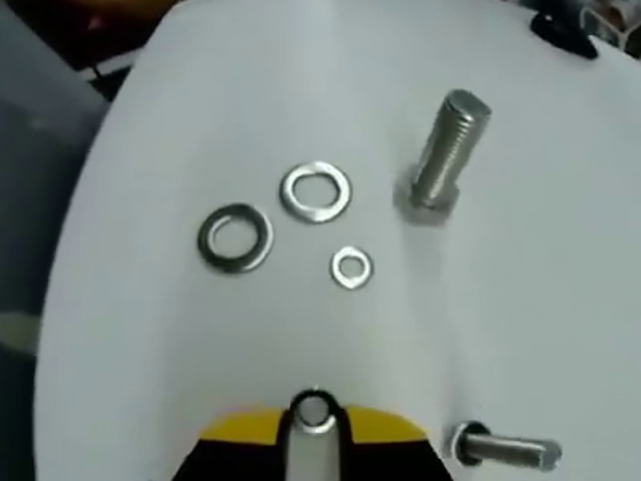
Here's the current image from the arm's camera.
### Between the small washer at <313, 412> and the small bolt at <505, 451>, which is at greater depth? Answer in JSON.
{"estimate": "small washer"}

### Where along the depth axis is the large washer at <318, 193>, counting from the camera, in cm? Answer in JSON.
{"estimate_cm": 16.8}

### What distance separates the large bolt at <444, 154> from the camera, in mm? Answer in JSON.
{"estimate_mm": 122}

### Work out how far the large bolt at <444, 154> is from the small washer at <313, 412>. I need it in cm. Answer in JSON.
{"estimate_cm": 11.5}

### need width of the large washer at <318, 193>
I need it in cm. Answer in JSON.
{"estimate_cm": 3.6}

